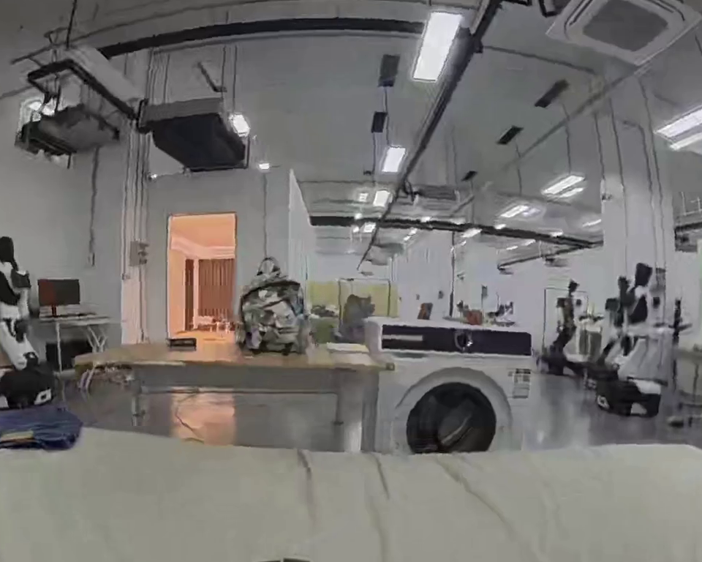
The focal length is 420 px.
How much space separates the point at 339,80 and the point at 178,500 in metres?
7.918

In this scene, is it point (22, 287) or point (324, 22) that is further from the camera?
point (324, 22)

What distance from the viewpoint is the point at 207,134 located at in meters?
5.260

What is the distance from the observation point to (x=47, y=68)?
138.62 inches

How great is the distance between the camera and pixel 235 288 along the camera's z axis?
6.391 meters

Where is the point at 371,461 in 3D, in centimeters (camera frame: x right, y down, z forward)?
(5.1, 37.6, 82.6)

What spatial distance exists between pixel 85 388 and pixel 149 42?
376.6 centimetres

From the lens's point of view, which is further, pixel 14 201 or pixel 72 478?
pixel 14 201

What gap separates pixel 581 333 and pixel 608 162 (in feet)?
9.505

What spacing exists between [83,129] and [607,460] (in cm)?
627.4

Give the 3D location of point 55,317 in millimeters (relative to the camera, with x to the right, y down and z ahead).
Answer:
(-3681, 297, 4342)

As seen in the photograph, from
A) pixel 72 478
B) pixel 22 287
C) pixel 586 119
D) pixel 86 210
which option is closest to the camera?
pixel 72 478

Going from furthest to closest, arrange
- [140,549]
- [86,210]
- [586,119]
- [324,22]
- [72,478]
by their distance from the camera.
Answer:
1. [586,119]
2. [86,210]
3. [324,22]
4. [72,478]
5. [140,549]

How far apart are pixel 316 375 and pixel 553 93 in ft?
27.018

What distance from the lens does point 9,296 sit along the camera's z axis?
2.746 meters

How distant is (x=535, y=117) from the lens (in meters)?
8.214

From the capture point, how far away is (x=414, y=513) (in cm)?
59.1

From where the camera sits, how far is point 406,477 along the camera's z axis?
744mm

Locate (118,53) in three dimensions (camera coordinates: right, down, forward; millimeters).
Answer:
(-2277, -2590, 3650)

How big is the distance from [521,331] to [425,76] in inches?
147.05

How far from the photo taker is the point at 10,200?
4038 millimetres

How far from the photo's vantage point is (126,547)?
0.400m
